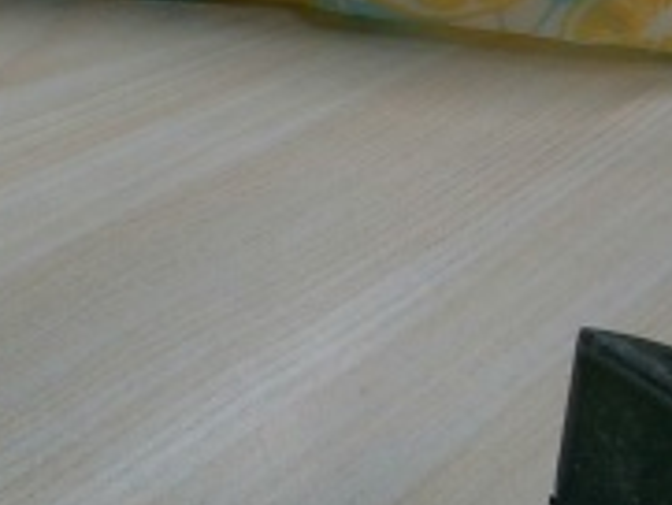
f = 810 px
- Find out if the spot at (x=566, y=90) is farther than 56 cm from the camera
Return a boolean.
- False
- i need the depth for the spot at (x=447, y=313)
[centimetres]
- I'd estimate 17.7 cm.
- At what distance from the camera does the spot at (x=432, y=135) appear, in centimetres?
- Close to 21.6 cm.
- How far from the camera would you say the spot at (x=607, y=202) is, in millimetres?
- Its depth is about 214 mm.
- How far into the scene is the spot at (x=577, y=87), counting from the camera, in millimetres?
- I'd say 244 mm.
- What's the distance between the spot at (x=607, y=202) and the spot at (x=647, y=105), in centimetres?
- I get 4.7 cm.
